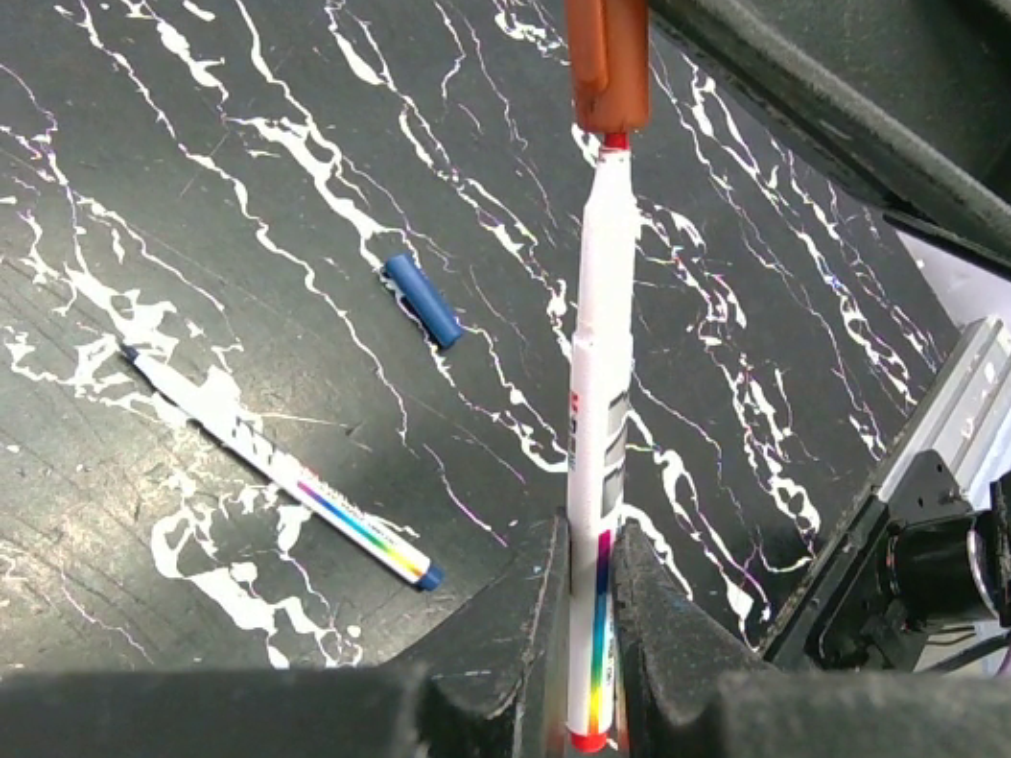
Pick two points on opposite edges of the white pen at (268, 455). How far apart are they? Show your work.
Actual span: about 13.3 cm
Endpoints: (127, 345), (435, 587)
Span in pixels = sqrt((435 - 127)^2 + (587 - 345)^2) = 392 px
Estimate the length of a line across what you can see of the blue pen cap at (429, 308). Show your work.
Actual span: about 4.2 cm
Endpoints: (389, 259), (455, 339)
Span in pixels = sqrt((455 - 389)^2 + (339 - 259)^2) = 104 px
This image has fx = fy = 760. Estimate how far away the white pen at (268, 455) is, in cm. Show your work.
Distance from the camera = focal length * actual span / span in pixels = 760 * 13.3 / 392 = 25.8 cm
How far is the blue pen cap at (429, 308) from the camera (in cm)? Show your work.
Distance from the camera = focal length * actual span / span in pixels = 760 * 4.2 / 104 = 30.7 cm
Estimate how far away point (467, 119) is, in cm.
36.4
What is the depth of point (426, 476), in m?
0.302
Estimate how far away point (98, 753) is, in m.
0.032
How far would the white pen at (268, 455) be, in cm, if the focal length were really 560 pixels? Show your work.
Distance from the camera = focal length * actual span / span in pixels = 560 * 13.3 / 392 = 19.0 cm
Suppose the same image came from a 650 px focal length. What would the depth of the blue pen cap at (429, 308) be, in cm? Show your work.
Distance from the camera = focal length * actual span / span in pixels = 650 * 4.2 / 104 = 26.2 cm
